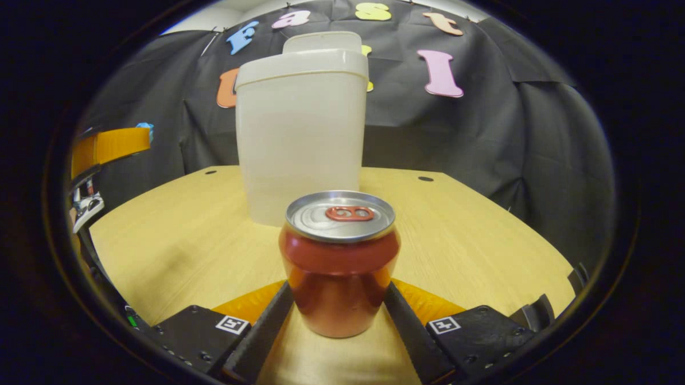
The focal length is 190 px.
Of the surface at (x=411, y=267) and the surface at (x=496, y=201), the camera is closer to the surface at (x=411, y=267).
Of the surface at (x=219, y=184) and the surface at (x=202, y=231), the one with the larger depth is the surface at (x=219, y=184).
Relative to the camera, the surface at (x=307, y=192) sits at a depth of 25.9 centimetres.
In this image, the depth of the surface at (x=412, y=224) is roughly 29.1 centimetres.
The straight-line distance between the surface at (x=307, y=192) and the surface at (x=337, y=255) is 19.2 centimetres.
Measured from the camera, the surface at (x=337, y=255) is 7.6 centimetres away.
